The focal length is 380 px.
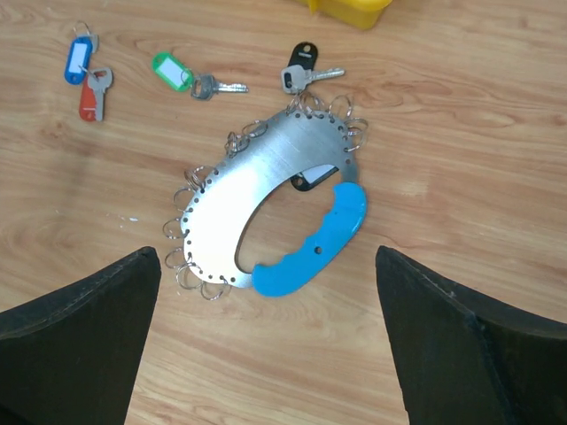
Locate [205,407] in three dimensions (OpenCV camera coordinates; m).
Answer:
(-0.064, 0.161, 0.309)

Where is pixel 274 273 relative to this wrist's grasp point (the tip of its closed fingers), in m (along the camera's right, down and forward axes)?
(0.004, 0.032, 0.159)

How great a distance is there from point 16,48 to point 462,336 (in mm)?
474

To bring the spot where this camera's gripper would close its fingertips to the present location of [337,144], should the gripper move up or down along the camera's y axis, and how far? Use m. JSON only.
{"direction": "up", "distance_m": 0.072}

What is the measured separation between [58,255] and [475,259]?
358 millimetres

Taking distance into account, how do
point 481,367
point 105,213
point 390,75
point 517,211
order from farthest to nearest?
1. point 105,213
2. point 390,75
3. point 517,211
4. point 481,367

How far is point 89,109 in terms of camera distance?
0.352 m

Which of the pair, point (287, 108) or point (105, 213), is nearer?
point (287, 108)

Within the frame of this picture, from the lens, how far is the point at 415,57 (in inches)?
12.38

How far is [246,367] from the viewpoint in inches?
12.13

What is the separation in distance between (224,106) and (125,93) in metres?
0.101

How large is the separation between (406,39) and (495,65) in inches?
2.86

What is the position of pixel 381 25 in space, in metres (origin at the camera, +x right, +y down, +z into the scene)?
(0.082, -0.158, 0.321)

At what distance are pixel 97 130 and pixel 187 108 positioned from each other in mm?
92

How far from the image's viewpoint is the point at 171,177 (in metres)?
0.336

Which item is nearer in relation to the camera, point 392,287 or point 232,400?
point 392,287

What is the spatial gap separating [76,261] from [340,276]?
9.40 inches

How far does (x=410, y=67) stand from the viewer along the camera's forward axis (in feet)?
1.031

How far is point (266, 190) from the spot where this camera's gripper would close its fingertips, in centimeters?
16.8

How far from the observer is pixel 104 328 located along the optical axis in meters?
0.097

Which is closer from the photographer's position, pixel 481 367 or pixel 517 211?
pixel 481 367

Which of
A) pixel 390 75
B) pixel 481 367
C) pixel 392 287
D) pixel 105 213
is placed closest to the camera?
pixel 481 367

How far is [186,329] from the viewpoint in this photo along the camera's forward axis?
31.9 cm

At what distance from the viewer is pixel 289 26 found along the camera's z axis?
33.4 centimetres

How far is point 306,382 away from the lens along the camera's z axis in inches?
11.81

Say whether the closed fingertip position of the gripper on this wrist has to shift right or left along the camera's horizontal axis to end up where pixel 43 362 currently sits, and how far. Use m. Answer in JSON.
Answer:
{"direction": "left", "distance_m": 0.034}

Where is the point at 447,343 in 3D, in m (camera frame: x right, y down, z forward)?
(0.037, 0.030, 0.088)
